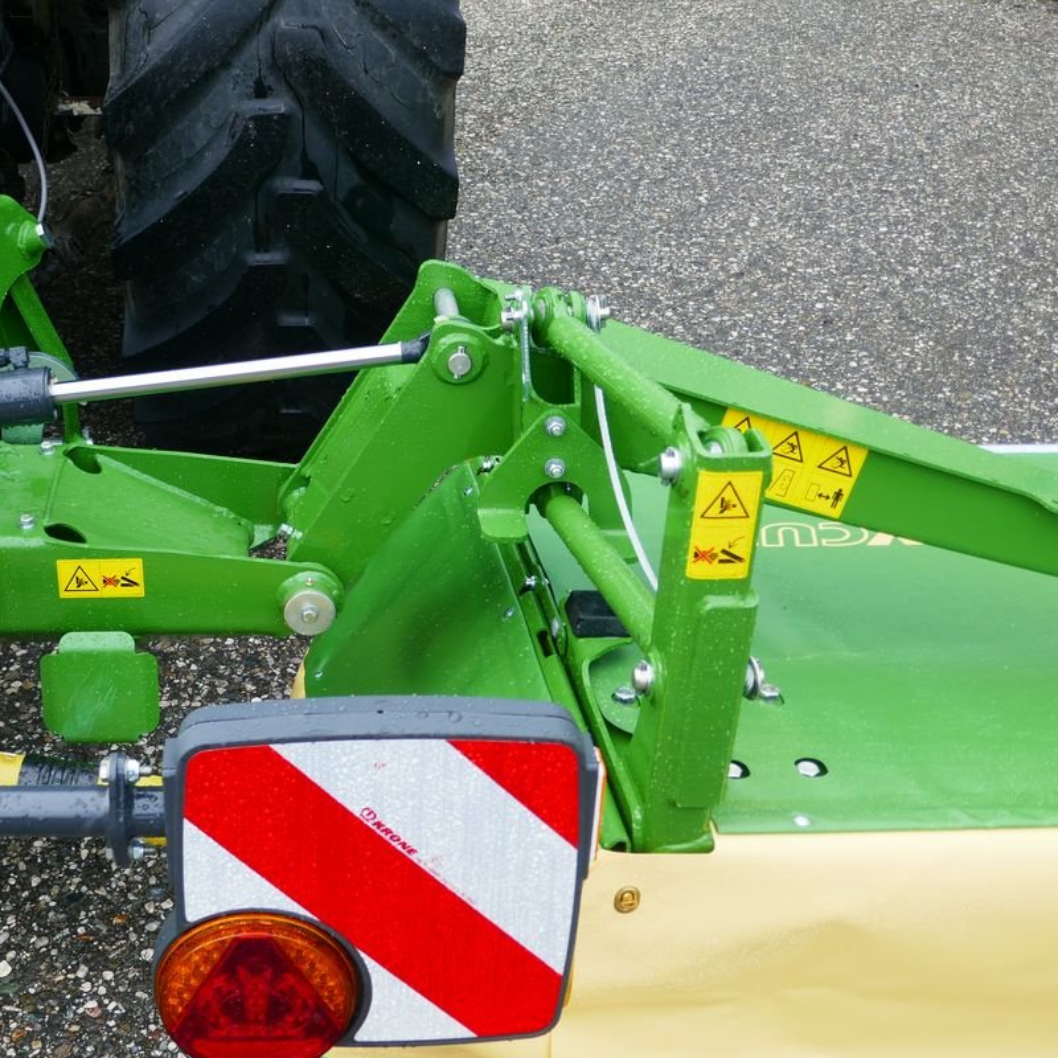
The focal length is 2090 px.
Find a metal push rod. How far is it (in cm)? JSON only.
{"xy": [5, 397], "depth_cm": 251.9}
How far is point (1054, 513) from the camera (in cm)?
230.7
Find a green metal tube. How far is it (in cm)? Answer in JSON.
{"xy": [603, 566], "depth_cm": 215.6}
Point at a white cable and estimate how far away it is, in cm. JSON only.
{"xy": [620, 489], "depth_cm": 229.3}
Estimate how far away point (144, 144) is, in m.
2.84
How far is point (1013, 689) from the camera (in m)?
2.39
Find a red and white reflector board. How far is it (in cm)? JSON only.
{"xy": [405, 868], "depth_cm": 174.9}
